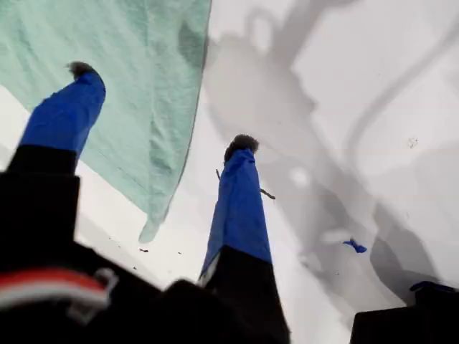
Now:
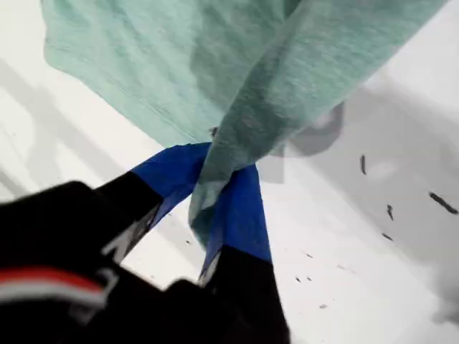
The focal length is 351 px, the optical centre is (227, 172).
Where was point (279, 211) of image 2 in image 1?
[186, 207]
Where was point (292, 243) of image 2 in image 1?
[201, 233]
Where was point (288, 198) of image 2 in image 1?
[189, 194]
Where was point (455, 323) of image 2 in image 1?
[316, 275]
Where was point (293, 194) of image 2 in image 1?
[191, 190]
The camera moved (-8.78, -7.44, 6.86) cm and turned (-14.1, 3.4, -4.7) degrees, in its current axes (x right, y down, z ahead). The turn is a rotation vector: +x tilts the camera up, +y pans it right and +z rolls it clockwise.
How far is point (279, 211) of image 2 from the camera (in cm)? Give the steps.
Same point in image 1: (186, 207)
Lens distortion: small
Without the rotation = (186, 207) rotated by (14.1, -3.4, 4.7) degrees = (165, 116)
Disparity in x = 165 - 279 = -114 px
Pixels from centre = 165 - 227 = -62 px
Depth = (focal length · move right - pixels from centre · move ahead) / disparity = (351 · (-8.78) - (-62) · 6.86) / (-114) = (-3081.78 - (-425.32)) / (-114) = -2656.46 / (-114) = 23.3 cm
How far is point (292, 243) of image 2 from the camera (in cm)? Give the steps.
Same point in image 1: (201, 233)
Lens distortion: small
Without the rotation = (201, 233) rotated by (14.1, -3.4, 4.7) degrees = (179, 143)
Disparity in x = 179 - 292 = -113 px
Pixels from centre = 179 - 227 = -48 px
Depth = (focal length · move right - pixels from centre · move ahead) / disparity = (351 · (-8.78) - (-48) · 6.86) / (-113) = (-3081.78 - (-329.28)) / (-113) = -2752.5 / (-113) = 24.4 cm
